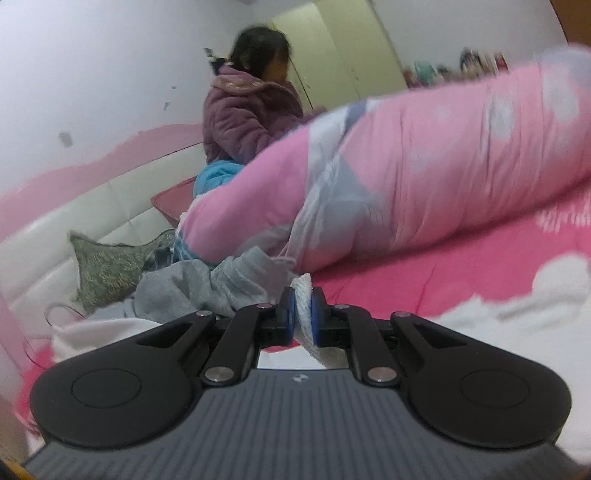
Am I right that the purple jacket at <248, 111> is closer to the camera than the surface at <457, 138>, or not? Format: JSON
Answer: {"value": false}
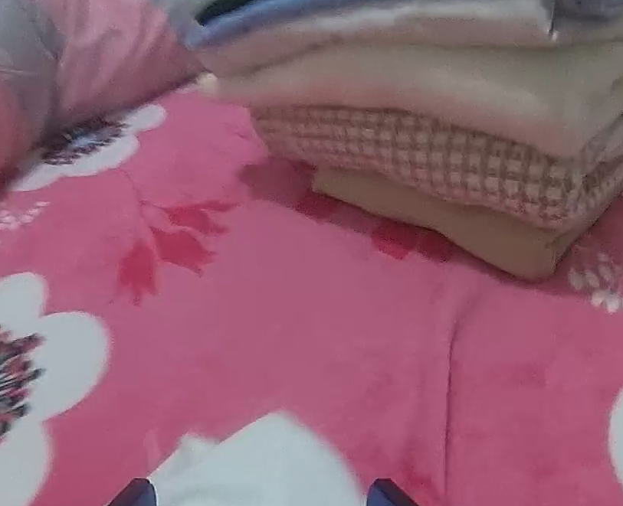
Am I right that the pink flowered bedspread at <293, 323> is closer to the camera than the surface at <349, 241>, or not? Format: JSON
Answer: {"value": true}
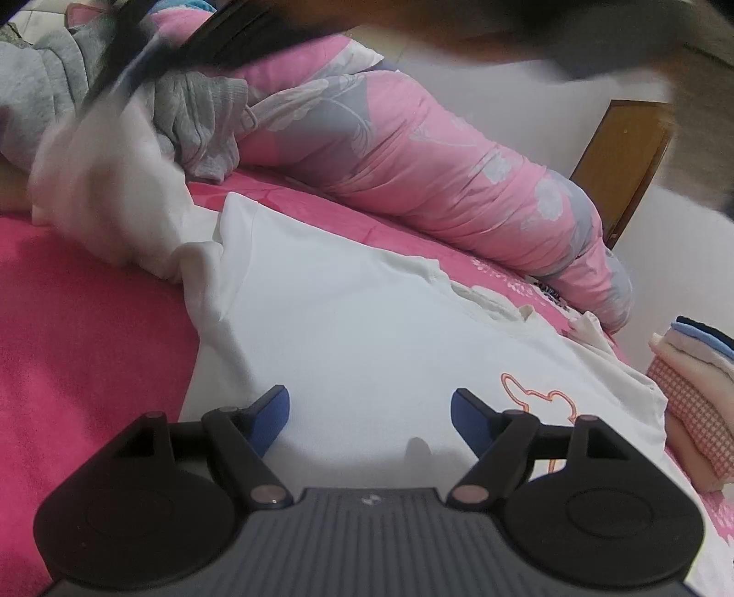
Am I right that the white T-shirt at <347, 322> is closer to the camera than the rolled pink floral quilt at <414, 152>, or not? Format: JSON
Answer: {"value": true}
